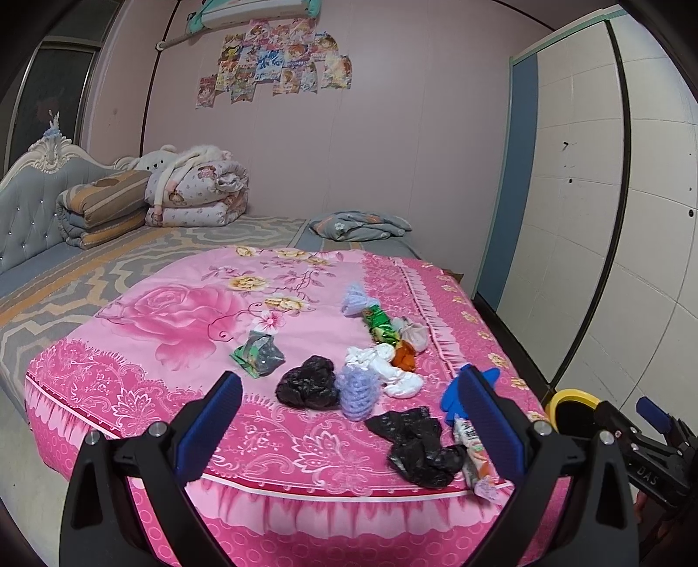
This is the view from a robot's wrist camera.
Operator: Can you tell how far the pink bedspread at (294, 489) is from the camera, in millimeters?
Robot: 205 mm
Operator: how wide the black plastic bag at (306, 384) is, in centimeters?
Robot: 7 cm
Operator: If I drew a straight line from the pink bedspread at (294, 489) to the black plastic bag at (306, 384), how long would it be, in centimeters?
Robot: 12 cm
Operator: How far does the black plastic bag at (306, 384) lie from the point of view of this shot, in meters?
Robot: 0.29 m
